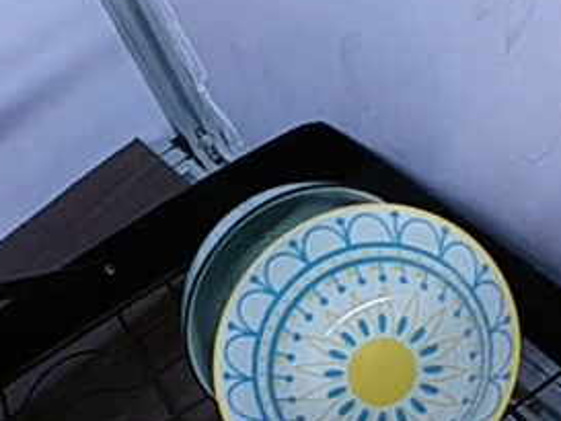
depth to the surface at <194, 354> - 280 mm
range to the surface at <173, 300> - 409 mm
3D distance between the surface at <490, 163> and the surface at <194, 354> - 143 mm
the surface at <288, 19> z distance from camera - 360 mm
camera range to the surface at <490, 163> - 272 mm
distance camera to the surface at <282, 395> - 279 mm
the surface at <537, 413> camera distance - 275 mm
